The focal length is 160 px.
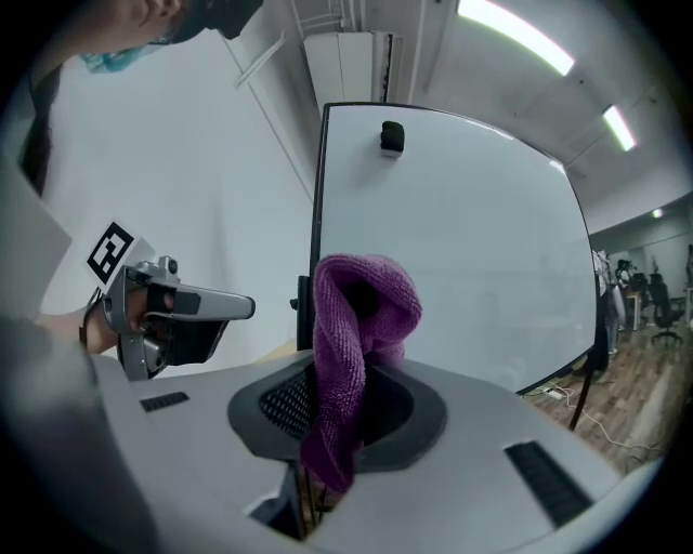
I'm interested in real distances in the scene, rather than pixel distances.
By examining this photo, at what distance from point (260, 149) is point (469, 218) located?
41.83 inches

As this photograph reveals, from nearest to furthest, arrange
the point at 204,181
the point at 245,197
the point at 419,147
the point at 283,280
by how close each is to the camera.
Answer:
the point at 419,147
the point at 204,181
the point at 245,197
the point at 283,280

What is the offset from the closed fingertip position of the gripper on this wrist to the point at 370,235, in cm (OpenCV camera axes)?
(6.1, -13.3, 22.3)

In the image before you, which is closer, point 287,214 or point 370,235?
point 370,235

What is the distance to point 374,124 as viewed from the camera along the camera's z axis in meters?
0.372

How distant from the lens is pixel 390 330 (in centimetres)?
8.5

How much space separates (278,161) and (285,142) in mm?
222

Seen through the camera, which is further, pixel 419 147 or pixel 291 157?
pixel 291 157

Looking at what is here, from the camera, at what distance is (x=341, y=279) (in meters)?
0.083

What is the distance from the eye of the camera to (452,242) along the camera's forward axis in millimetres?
322

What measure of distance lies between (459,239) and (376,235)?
0.638ft

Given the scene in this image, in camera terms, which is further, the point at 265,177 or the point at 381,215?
the point at 265,177

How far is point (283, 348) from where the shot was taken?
99.3cm

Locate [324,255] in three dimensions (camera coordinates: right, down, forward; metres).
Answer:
(-0.041, -0.036, 0.327)

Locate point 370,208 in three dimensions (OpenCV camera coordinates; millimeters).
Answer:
(57, -142, 337)

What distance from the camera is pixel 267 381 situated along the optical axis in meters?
0.063

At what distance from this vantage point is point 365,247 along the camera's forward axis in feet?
1.070

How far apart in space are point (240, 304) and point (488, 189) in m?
0.595

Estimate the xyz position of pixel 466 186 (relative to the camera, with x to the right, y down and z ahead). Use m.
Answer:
(0.314, -0.226, 0.336)

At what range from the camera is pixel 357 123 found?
0.376 m

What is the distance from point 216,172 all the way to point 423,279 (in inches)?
31.51

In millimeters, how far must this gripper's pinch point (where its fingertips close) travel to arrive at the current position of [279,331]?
1072

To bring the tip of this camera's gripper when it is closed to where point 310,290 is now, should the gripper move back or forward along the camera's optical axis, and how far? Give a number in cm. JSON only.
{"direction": "forward", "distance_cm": 20.6}

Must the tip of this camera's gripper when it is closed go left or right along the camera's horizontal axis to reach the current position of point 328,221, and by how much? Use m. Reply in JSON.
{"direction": "left", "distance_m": 0.027}

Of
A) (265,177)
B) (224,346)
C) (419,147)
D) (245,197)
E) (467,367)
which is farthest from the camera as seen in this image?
(265,177)

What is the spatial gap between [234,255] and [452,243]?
789 mm

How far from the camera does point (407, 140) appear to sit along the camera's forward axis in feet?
1.181
